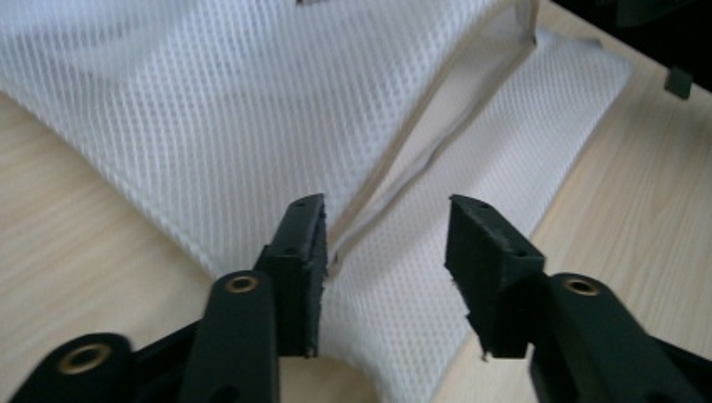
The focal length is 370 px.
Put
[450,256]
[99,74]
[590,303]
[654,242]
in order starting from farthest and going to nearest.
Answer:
[654,242], [99,74], [450,256], [590,303]

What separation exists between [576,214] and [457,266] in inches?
6.88

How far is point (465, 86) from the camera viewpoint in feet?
0.899

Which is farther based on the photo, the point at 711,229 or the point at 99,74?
the point at 711,229

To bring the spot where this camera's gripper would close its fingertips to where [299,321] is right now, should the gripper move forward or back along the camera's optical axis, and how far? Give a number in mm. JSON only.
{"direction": "back", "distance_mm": 39}

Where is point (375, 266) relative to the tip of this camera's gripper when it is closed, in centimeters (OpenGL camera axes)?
(0.0, -2.5, -7.2)

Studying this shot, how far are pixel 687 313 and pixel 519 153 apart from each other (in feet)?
0.431

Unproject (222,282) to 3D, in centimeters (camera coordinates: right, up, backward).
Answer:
(-2.6, -1.6, -7.0)

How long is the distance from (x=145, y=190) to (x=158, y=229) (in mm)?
20

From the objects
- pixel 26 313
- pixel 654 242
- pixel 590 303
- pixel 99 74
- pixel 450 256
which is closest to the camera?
pixel 590 303

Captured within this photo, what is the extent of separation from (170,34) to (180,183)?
8.7 cm

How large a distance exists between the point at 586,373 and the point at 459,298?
137mm

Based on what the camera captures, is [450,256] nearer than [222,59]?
Yes

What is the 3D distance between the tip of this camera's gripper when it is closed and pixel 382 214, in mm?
89

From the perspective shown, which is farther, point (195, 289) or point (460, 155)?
point (460, 155)

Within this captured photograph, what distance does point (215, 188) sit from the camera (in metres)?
0.174

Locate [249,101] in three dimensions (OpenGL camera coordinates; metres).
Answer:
(-0.054, 0.051, -0.185)

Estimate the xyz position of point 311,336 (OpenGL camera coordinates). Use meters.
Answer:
(-0.009, -0.028, -0.076)

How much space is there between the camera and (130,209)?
0.176 m

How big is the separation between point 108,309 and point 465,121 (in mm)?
232

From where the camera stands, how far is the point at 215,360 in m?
0.051

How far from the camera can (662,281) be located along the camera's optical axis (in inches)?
8.52

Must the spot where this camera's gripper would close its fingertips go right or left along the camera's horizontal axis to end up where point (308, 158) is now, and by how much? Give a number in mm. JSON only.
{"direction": "left", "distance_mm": 32}

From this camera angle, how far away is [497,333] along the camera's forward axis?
0.077m

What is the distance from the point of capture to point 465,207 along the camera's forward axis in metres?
0.096

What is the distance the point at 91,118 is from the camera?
0.184 metres

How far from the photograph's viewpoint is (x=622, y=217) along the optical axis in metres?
0.237
